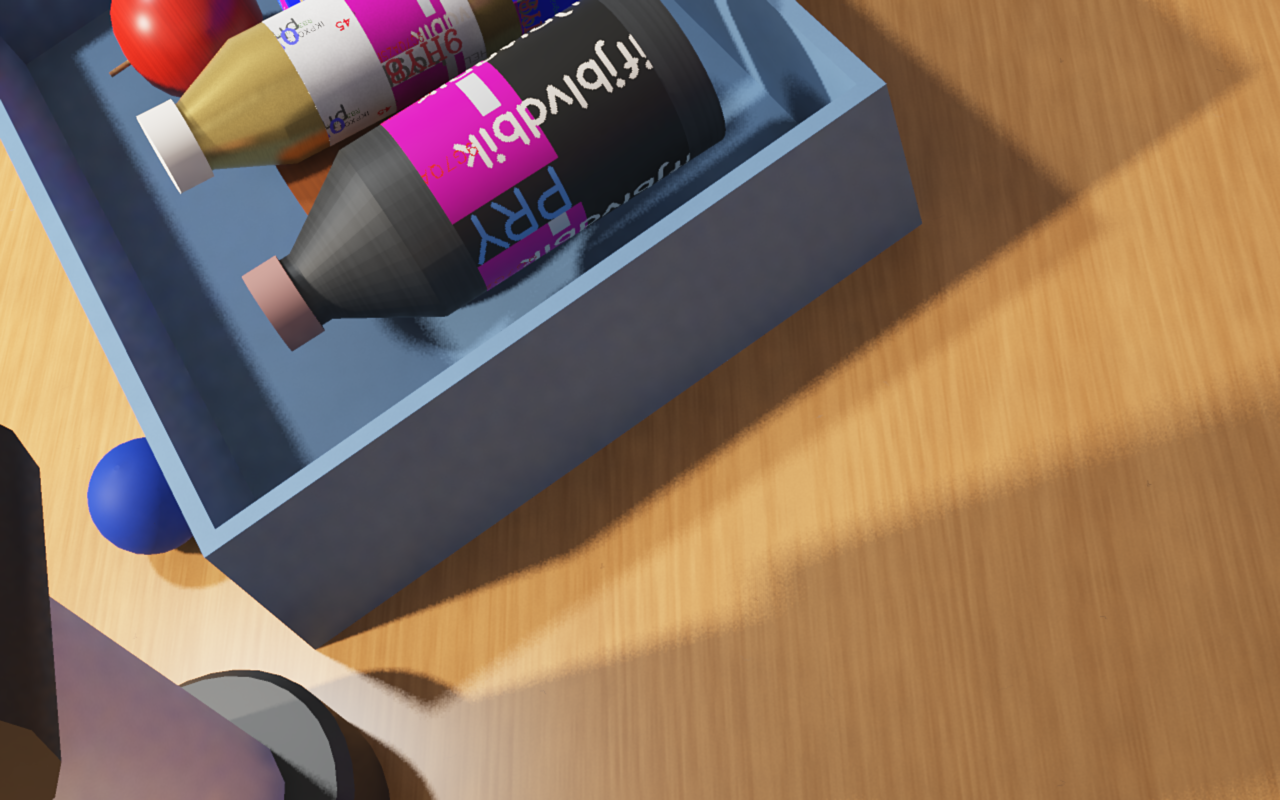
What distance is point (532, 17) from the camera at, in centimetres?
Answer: Approx. 63.9 centimetres
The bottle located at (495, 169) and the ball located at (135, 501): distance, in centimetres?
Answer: Approx. 17.7 centimetres
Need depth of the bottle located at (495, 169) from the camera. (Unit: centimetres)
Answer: Approx. 52.5 centimetres
